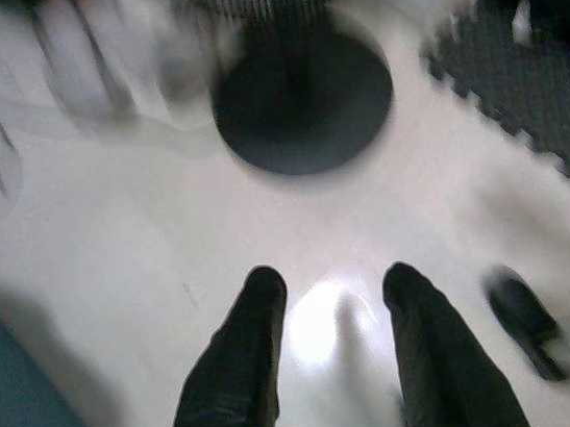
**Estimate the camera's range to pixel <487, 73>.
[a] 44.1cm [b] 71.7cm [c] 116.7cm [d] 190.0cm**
[b]

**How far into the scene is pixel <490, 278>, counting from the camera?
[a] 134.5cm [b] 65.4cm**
[b]

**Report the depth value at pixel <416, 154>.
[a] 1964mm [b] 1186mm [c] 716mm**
[c]

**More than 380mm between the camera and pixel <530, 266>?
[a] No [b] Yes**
[b]

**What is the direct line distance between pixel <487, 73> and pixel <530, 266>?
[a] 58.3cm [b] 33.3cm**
[b]

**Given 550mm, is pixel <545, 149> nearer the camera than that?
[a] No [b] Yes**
[a]

